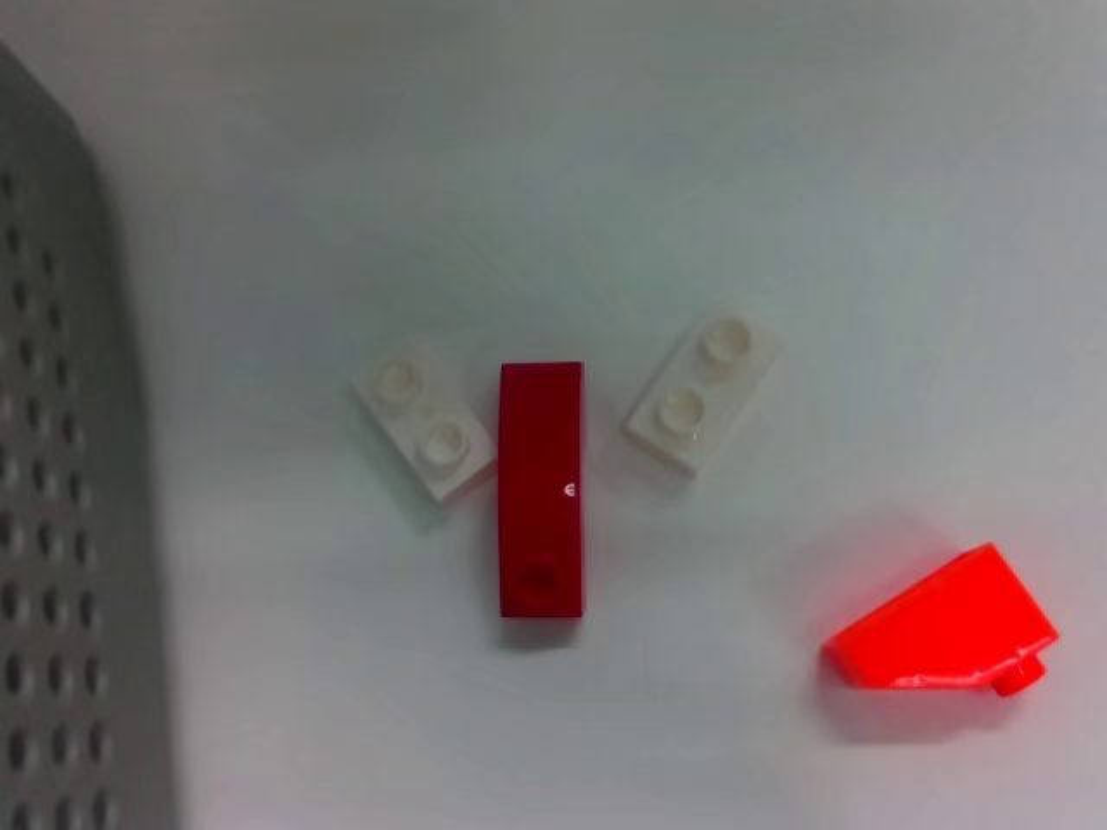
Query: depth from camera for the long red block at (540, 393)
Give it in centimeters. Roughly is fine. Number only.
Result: 20
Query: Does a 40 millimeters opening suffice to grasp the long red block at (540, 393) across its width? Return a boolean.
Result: true
